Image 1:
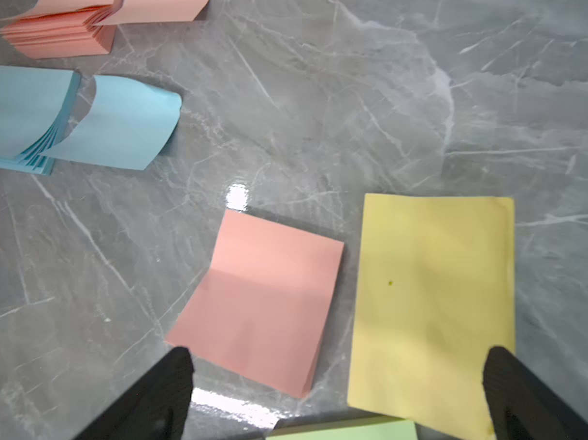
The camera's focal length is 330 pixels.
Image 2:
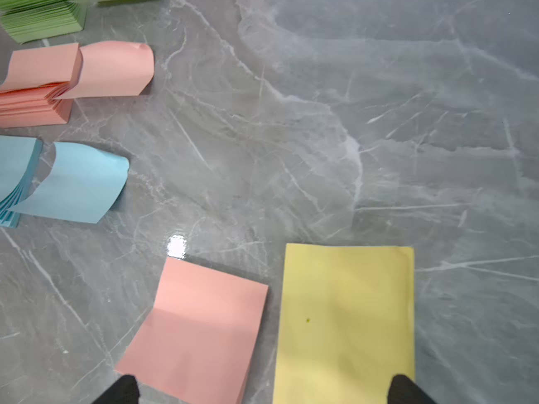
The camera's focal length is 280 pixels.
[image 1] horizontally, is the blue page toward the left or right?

left

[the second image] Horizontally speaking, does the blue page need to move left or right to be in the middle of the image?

right

